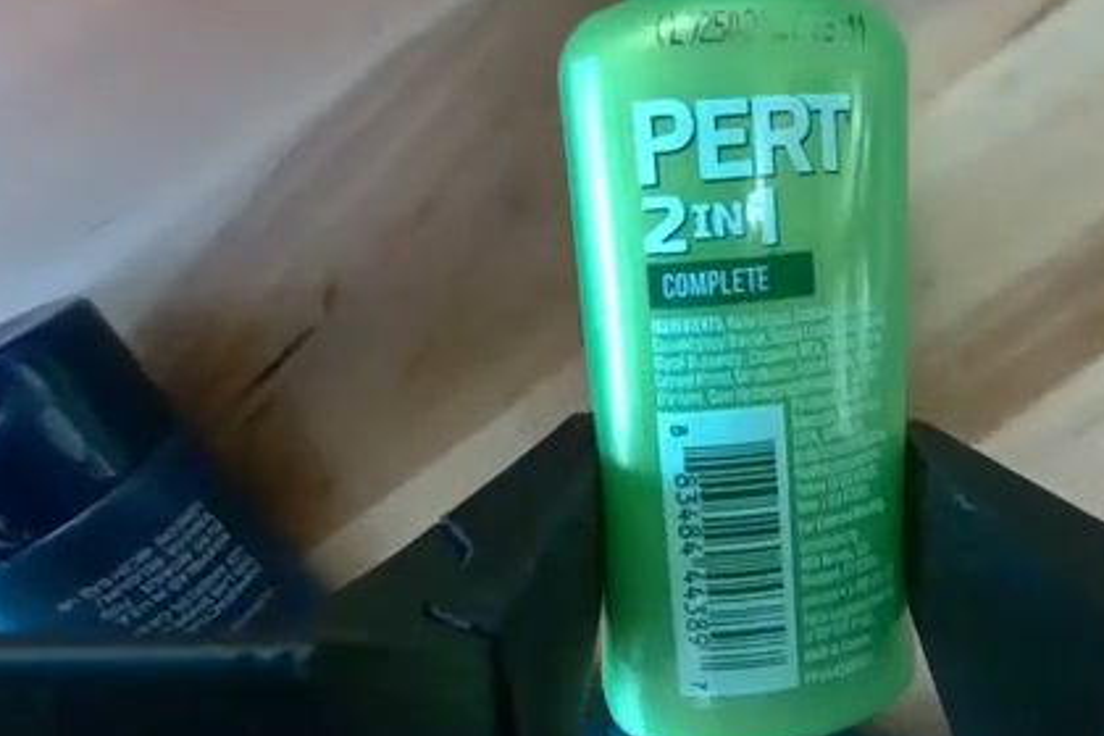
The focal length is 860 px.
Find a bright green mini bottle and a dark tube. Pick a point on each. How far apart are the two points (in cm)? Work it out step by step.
Bright green mini bottle: pixel (737, 293), depth ≈ 7.9 cm
Dark tube: pixel (35, 461), depth ≈ 8.2 cm
Difference across the image ≈ 7.0 cm
Depth difference = 8.2 − 7.9 = 0.3 cm
Straight-line distance = √(difference across the image² + depth difference²) = √(7.0² + 0.3²) = 7.0 cm
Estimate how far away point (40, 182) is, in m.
0.096
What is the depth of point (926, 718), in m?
0.124
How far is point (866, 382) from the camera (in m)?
0.084
